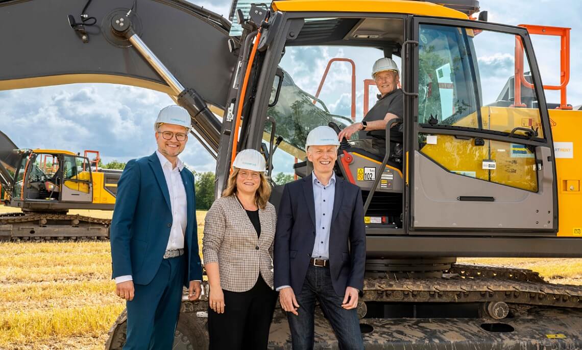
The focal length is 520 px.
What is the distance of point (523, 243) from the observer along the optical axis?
408cm

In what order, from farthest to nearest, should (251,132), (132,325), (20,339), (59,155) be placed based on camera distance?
(59,155), (20,339), (251,132), (132,325)

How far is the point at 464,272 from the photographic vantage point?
6.23 metres

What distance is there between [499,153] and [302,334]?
216 cm

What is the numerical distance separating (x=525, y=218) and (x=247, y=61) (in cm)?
250

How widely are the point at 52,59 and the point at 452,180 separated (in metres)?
4.07

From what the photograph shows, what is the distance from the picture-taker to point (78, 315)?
5.86 metres

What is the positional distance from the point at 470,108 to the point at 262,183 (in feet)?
6.35

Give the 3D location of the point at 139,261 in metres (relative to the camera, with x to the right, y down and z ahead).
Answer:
(-0.83, 0.47, 2.85)

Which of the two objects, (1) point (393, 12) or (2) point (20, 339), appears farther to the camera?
(2) point (20, 339)

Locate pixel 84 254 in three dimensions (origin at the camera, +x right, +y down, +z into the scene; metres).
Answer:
(-4.59, 1.76, 11.55)

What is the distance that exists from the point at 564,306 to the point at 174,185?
3543 millimetres

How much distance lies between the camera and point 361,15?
13.0 feet

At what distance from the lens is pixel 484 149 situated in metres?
4.09

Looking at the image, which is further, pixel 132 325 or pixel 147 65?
pixel 147 65

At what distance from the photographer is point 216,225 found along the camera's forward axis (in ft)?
9.94

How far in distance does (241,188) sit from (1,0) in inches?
154

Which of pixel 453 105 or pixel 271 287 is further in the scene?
pixel 453 105

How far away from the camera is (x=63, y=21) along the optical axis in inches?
213

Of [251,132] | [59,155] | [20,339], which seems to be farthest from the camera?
[59,155]

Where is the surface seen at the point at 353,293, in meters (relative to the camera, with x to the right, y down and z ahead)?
(0.37, 0.70, 3.08)

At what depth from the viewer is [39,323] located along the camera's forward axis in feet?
18.3

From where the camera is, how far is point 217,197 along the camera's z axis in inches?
170
